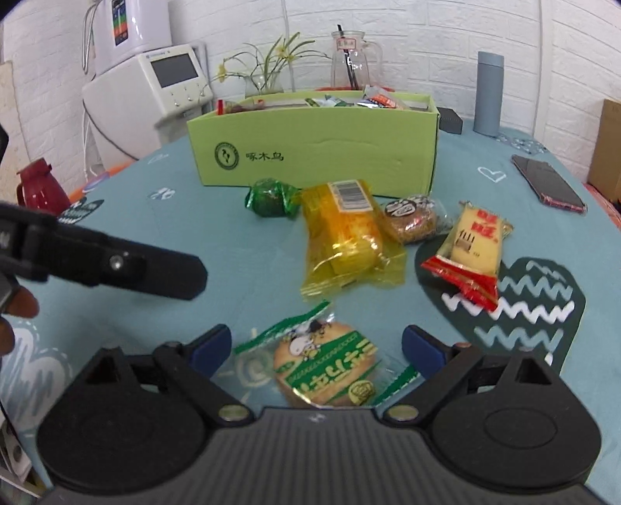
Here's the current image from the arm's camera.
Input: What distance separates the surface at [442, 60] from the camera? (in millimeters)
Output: 539 millimeters
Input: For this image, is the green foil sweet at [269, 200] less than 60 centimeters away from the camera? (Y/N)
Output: Y
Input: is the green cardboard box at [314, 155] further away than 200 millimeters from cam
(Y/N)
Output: Y
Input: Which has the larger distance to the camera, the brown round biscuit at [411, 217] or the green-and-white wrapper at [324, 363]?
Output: the brown round biscuit
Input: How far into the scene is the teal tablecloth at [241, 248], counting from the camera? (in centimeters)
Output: 23.5 centimeters
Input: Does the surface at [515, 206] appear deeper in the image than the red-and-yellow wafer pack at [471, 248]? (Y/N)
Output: Y
